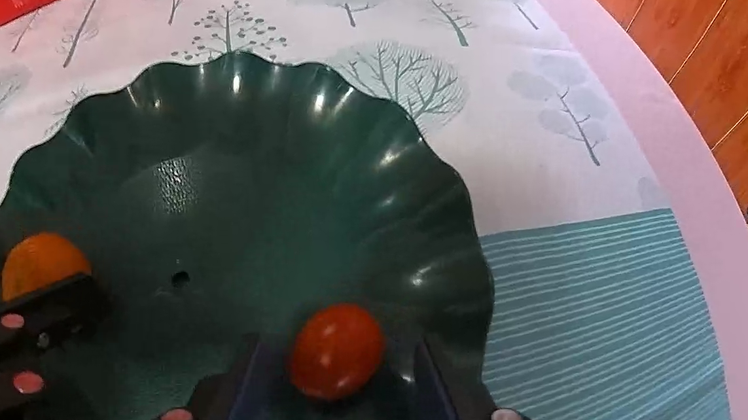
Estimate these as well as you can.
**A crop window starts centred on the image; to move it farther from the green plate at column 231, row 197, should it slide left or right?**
right

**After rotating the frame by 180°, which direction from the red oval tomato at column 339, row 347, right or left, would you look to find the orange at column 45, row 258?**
right

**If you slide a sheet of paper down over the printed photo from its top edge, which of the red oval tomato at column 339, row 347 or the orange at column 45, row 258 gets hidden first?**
the orange

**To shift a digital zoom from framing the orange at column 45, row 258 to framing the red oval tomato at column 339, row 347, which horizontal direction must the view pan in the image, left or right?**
right

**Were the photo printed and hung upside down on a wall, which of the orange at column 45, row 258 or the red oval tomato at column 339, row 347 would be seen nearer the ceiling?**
the red oval tomato

